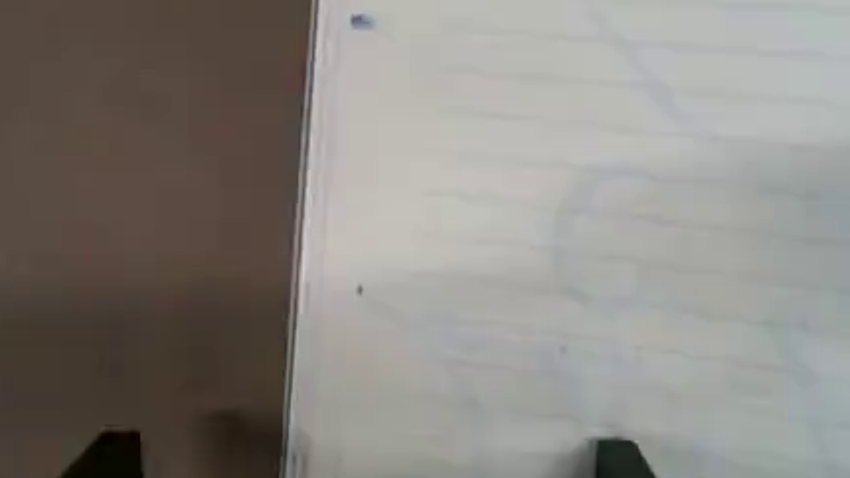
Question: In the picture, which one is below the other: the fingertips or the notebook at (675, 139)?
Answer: the fingertips

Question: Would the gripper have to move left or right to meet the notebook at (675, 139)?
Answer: right

